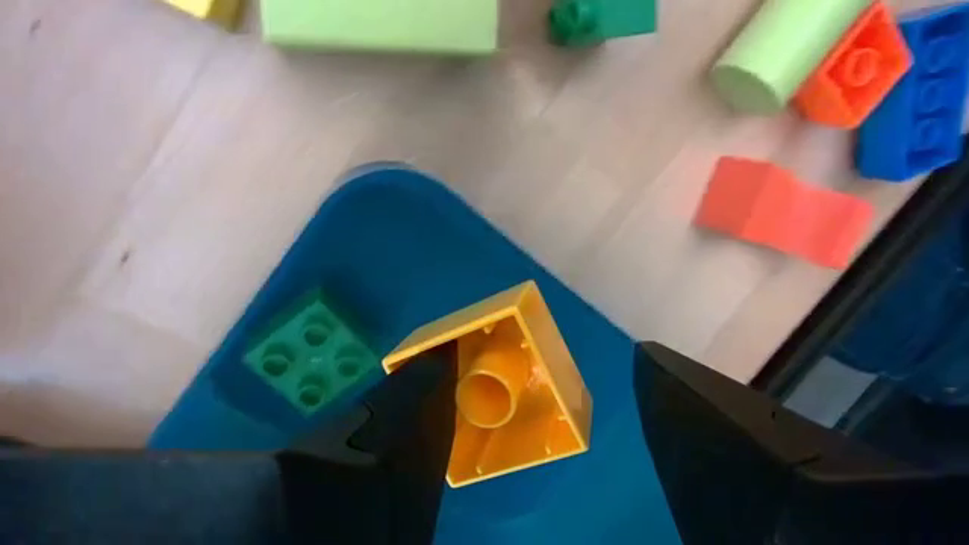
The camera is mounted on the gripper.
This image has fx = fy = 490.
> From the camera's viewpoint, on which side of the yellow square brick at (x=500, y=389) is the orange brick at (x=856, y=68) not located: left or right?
left
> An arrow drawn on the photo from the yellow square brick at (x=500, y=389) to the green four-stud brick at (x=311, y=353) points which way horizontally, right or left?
left
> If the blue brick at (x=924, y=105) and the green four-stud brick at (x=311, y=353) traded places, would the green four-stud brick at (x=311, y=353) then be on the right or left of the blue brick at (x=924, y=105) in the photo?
right
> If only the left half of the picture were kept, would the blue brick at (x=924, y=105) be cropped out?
yes
